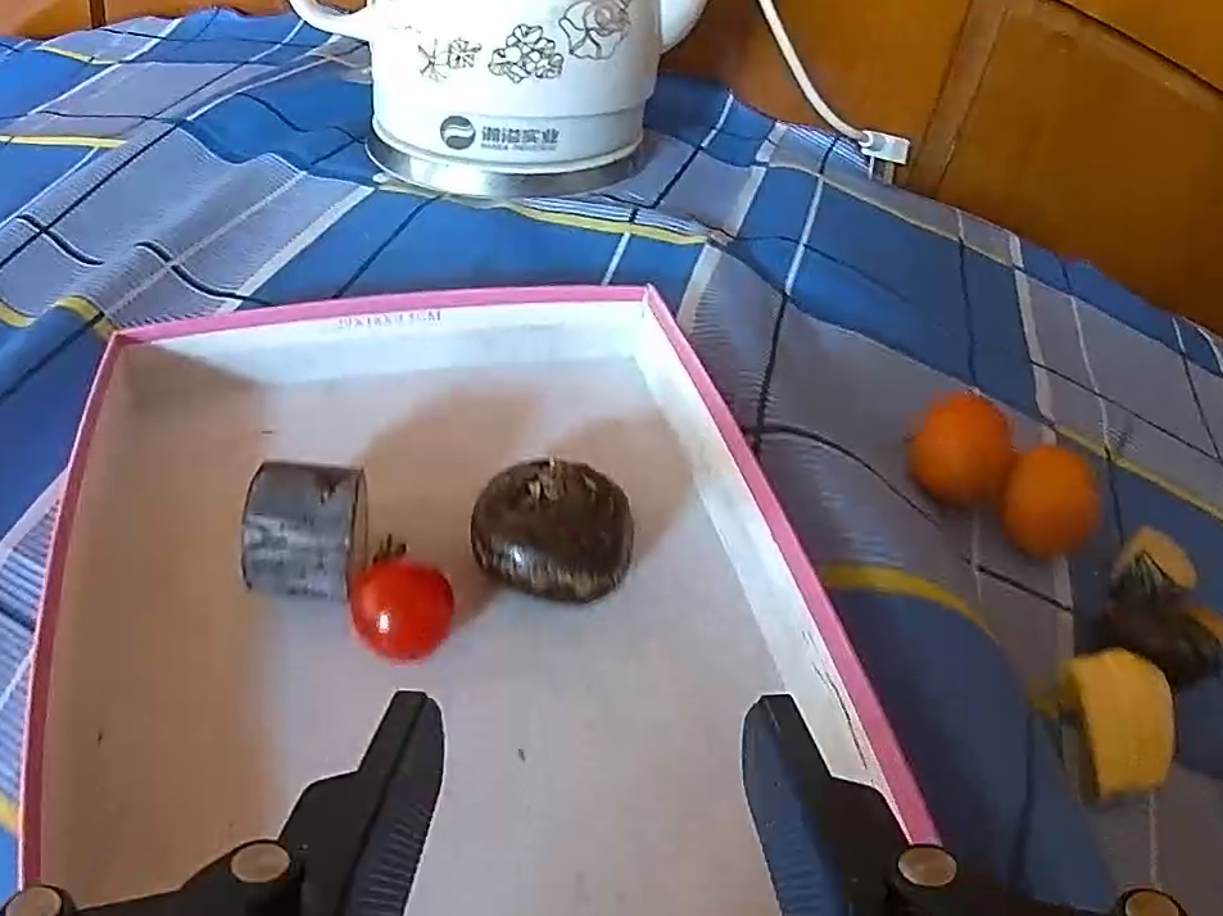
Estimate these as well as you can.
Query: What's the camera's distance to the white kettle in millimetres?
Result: 301
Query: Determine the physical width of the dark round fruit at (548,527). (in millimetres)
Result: 43
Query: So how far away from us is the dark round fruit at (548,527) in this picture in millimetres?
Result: 202
